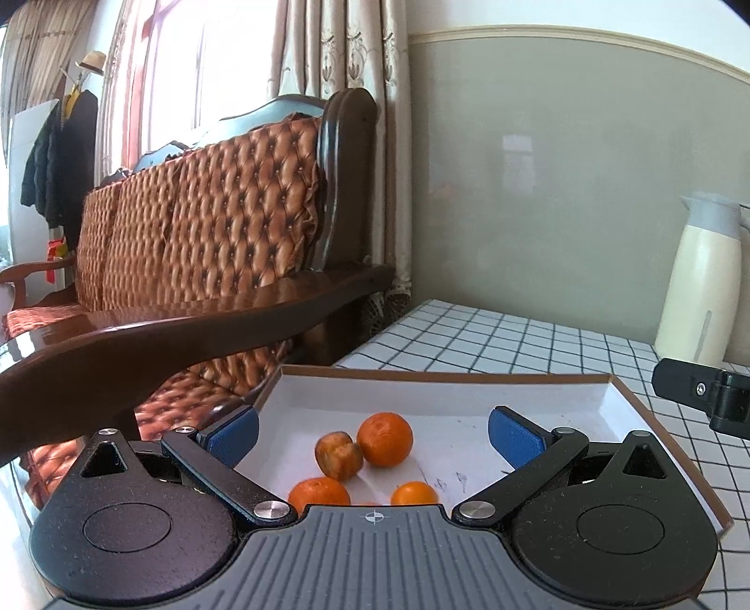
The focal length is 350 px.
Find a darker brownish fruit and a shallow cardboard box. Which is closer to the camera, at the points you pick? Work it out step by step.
Darker brownish fruit: at (338, 455), depth ≈ 23.2 cm
Shallow cardboard box: at (623, 394), depth ≈ 26.8 cm
Compare the depths: 23.2 < 26.8
Answer: darker brownish fruit
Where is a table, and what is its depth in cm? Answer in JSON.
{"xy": [515, 342], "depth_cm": 48.3}
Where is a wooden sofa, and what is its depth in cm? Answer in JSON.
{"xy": [211, 225], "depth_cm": 65.7}
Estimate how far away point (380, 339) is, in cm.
48.4
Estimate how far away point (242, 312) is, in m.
0.350
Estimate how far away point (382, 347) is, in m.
0.463
